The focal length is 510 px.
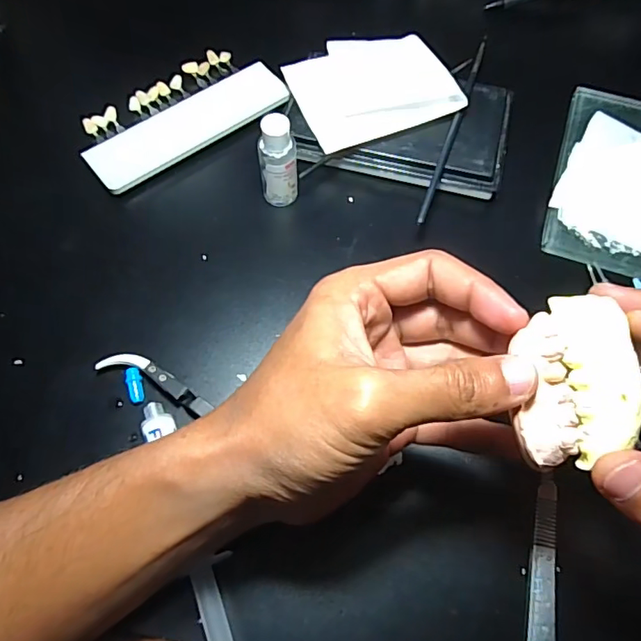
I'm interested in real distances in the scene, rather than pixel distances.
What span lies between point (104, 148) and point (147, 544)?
277 mm

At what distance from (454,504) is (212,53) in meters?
0.36

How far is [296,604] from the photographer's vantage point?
0.798 ft

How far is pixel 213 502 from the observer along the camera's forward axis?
0.18 metres

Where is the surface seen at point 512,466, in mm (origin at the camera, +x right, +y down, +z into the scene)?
(101, 77, 269)

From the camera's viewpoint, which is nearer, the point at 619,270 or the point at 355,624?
the point at 355,624

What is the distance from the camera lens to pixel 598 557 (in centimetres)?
24.8

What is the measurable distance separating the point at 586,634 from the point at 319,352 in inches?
7.42

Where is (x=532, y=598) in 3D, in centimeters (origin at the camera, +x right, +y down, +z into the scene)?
(10.0, 13.2, 24.2)

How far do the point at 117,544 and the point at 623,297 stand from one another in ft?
0.70

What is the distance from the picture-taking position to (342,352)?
0.618 feet

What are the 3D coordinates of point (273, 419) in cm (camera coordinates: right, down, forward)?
(-1.6, 3.4, 17.6)

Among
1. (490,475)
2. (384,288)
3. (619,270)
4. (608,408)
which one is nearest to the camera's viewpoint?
(608,408)

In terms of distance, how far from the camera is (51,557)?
18.1 cm

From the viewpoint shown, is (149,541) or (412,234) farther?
(412,234)

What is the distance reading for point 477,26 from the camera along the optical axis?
1.411 ft

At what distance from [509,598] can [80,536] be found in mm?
194

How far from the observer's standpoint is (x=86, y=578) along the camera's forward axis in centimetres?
18.2

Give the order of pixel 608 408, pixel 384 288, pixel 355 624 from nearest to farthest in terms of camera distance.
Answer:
pixel 608 408 → pixel 384 288 → pixel 355 624

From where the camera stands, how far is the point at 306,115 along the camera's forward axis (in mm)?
347

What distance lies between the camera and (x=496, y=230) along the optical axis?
13.37 inches

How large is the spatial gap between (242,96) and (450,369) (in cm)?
29.1

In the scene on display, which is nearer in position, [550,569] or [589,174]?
[550,569]
